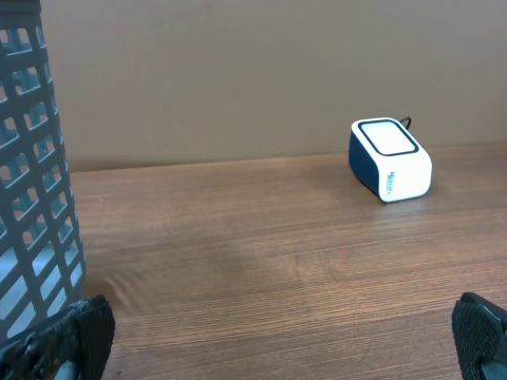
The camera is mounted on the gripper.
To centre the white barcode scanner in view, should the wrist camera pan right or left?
right
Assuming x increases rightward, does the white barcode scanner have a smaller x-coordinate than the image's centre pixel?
no
